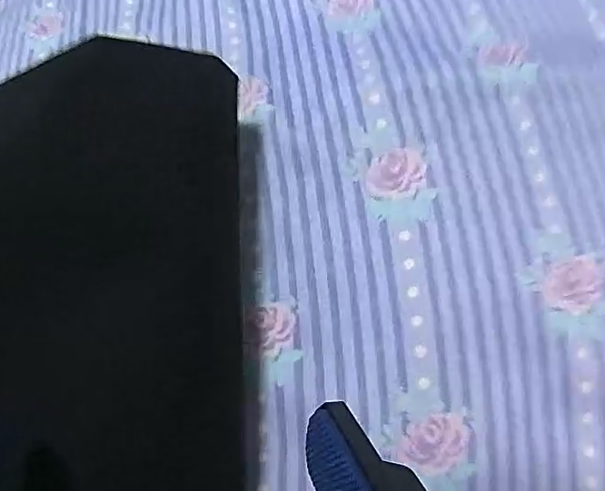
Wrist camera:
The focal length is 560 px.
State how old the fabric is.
Can't tell from the photo.
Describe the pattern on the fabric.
It has blue and lavender stripes with pink roses, pale green leaves and lines of white dots.
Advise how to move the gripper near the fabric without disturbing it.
Keep the gripper tip slightly above the cloth and move slowly so it doesn't snag or bunch up the fabric.
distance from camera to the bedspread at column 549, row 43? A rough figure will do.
Roughly 152 millimetres.
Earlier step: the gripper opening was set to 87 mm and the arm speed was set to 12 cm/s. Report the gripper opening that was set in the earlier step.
The gripper opening was set to 87 mm.
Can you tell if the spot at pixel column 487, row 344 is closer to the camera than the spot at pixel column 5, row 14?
Yes.
